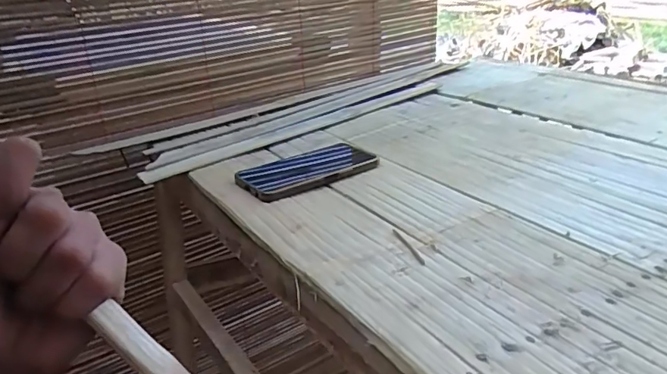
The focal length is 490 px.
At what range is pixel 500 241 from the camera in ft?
1.477

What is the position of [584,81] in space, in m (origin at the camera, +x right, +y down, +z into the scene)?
(0.447, -0.189, 0.902)

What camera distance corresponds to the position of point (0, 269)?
20.0 centimetres

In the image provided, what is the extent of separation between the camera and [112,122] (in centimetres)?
75.3

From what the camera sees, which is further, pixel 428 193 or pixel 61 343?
pixel 428 193

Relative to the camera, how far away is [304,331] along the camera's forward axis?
1.127 meters

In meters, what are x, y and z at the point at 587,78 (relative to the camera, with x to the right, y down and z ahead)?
(0.461, -0.198, 0.919)

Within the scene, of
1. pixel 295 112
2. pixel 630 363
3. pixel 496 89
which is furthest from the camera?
pixel 496 89

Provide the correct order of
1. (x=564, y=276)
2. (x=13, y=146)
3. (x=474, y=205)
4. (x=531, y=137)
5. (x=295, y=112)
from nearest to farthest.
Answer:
1. (x=13, y=146)
2. (x=564, y=276)
3. (x=474, y=205)
4. (x=531, y=137)
5. (x=295, y=112)

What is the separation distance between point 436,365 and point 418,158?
361mm

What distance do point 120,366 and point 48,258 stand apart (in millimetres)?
793

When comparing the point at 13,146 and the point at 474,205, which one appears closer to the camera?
the point at 13,146

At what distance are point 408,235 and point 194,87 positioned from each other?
49.8 centimetres

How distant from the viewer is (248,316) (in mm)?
1054

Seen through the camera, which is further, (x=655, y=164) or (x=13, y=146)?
(x=655, y=164)

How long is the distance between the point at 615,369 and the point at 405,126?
18.24 inches

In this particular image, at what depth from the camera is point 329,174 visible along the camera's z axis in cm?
57.7

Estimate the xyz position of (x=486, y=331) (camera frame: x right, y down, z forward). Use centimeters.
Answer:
(10.4, 9.9, 34.6)

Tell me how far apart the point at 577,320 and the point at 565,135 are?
38.6cm

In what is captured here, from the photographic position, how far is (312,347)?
116.7 cm

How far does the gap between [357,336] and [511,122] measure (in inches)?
19.26

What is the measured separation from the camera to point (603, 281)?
39.4 centimetres

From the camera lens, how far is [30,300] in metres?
0.205
